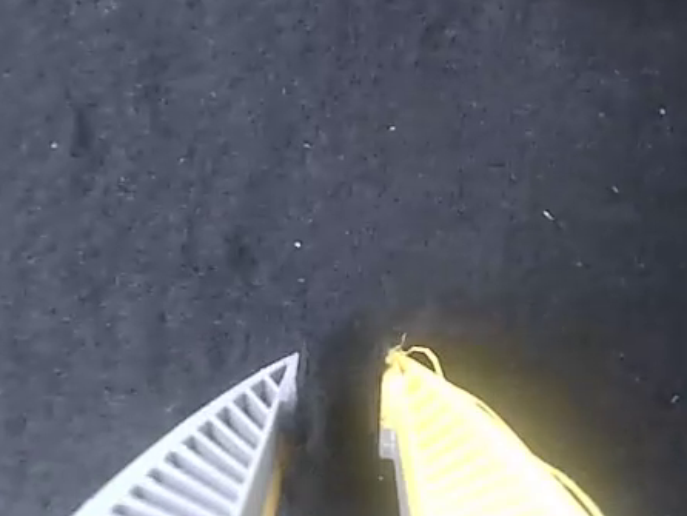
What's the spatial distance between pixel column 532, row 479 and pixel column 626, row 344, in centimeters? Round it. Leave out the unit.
5
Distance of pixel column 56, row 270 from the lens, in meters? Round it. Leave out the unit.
0.14
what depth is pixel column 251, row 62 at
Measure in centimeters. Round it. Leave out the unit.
14
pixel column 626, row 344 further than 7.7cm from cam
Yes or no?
yes
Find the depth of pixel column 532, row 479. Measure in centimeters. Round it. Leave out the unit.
9
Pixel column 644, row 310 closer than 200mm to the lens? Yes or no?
yes
